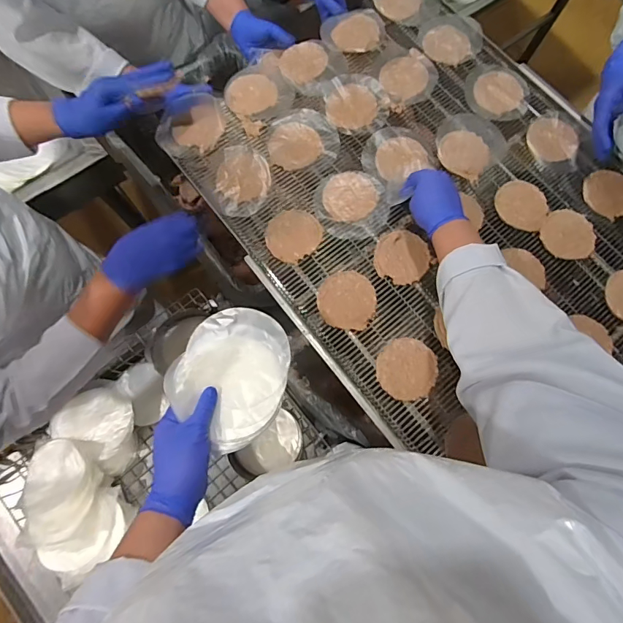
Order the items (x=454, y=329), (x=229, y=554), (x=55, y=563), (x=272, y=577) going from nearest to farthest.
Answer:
(x=272, y=577) < (x=229, y=554) < (x=454, y=329) < (x=55, y=563)

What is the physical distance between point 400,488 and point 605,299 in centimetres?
55.8

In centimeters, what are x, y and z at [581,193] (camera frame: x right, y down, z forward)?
(46.1, -20.2, 65.2)

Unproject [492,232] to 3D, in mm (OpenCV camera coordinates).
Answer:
(301, -131, 648)

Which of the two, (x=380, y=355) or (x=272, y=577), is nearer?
(x=272, y=577)

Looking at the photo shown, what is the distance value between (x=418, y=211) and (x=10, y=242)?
0.579m

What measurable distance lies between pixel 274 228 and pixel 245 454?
0.450 m

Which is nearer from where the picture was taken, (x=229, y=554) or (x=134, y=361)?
(x=229, y=554)

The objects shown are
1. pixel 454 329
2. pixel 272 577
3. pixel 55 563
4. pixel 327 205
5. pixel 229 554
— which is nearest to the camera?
pixel 272 577

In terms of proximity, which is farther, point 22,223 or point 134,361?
point 134,361

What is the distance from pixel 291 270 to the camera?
65.2cm

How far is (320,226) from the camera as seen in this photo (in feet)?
2.171

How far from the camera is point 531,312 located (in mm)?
420

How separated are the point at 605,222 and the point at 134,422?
0.927 metres

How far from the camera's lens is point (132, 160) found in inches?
36.22

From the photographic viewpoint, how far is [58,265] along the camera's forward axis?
0.724m

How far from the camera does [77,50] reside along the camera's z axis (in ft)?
2.555

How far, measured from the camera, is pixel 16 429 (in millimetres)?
580

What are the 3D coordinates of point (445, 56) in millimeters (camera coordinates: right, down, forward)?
(252, -476, 730)

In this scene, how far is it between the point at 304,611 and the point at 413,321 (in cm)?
48.3

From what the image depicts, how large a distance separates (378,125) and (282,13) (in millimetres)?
476

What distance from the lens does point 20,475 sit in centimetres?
90.3

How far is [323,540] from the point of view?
0.668 feet
